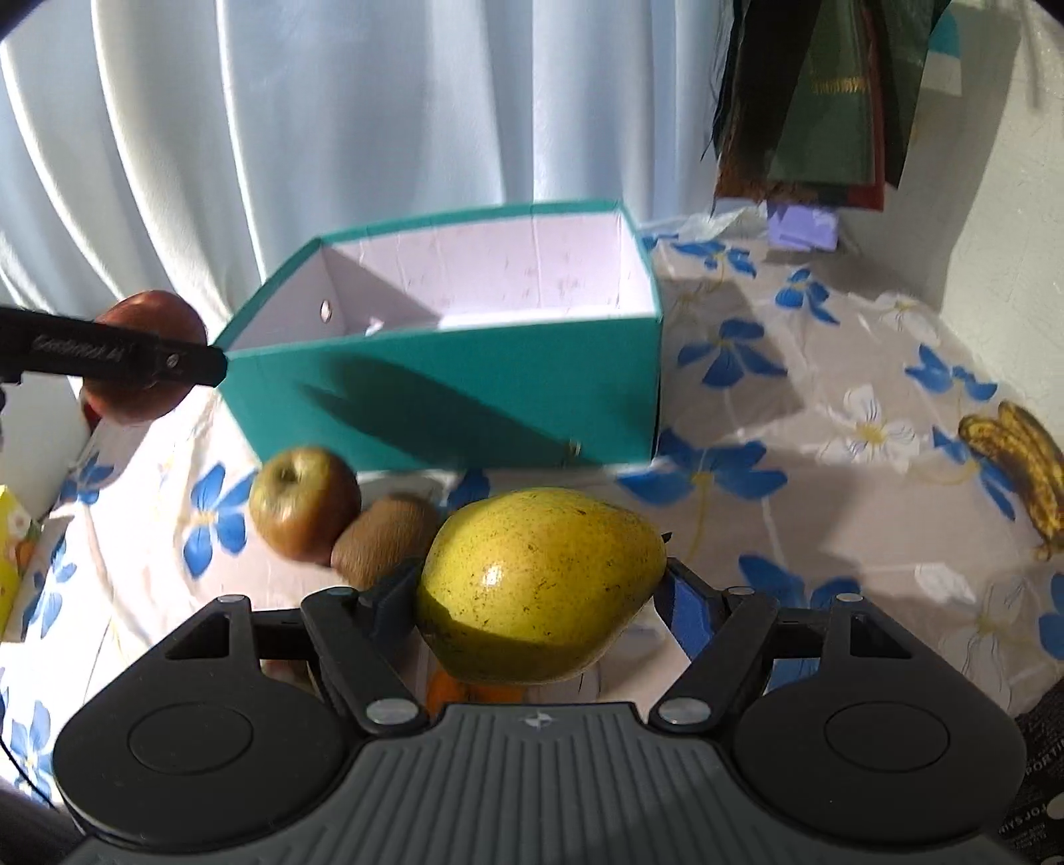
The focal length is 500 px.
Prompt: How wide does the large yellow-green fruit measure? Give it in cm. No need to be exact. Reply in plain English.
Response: Approximately 6 cm.

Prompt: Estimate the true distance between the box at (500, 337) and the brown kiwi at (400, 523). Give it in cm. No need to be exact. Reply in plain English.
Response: About 11 cm, straight-line.

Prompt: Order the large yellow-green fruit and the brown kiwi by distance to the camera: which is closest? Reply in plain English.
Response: The large yellow-green fruit, it seems.

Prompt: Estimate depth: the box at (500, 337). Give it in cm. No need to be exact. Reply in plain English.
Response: 25 cm or so.

